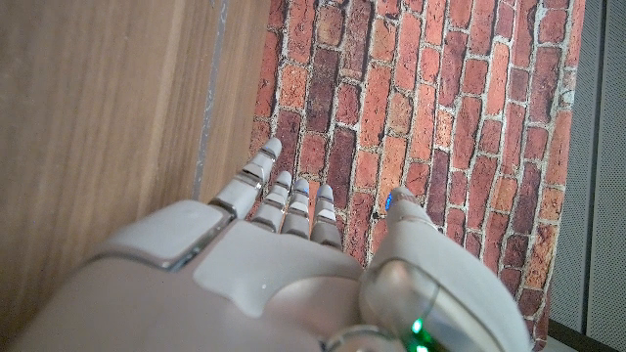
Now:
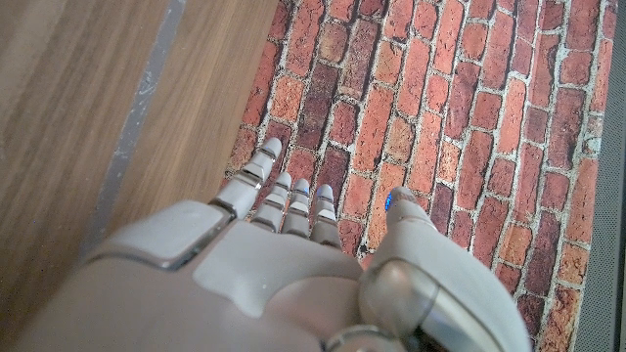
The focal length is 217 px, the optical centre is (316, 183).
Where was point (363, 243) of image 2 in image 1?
[375, 211]
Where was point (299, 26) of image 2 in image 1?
[296, 13]
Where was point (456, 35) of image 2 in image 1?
[444, 5]
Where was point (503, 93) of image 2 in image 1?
[489, 58]
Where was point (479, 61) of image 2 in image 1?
[466, 29]
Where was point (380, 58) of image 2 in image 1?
[375, 36]
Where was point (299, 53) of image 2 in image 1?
[299, 40]
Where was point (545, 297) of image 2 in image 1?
[529, 235]
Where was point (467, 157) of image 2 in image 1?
[459, 123]
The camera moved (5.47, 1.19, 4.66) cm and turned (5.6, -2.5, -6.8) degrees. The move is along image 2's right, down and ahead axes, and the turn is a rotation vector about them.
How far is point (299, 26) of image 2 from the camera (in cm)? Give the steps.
Same point in image 1: (296, 13)
Lens distortion: small, but non-square pixels can throw off triangulation
Estimated depth ~ 49.0 cm
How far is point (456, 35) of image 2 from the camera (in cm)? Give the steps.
Same point in image 1: (444, 5)
Lens distortion: small, but non-square pixels can throw off triangulation
Estimated depth ~ 53.5 cm
